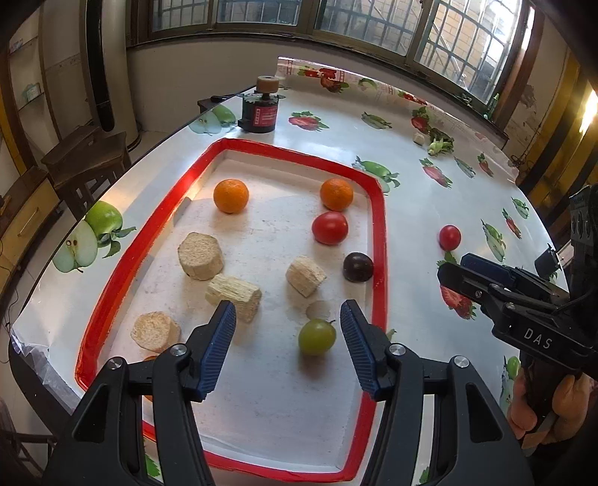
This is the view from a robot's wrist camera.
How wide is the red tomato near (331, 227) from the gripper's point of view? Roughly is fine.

34 millimetres

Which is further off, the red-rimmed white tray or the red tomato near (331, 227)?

the red tomato

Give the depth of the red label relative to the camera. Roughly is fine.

315 millimetres

